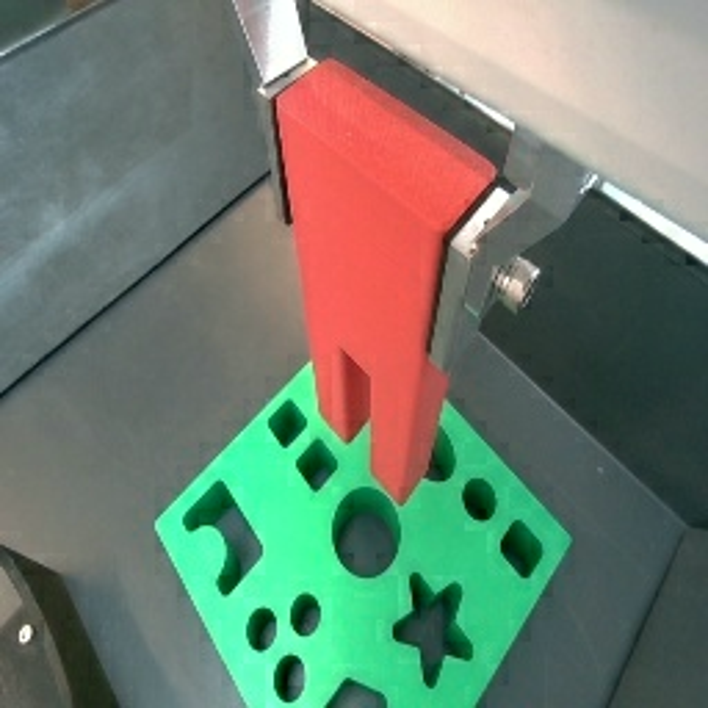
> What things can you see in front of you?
A red block, a green board with holes, and metal gripper fingers.
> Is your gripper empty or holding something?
Your gripper is holding something between its fingers.
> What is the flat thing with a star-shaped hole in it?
It is a green board with cutouts of various shapes.
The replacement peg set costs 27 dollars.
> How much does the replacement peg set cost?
27 dollars
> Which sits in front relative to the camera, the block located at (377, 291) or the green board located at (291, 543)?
the block
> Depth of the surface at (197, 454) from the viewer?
41.0 cm
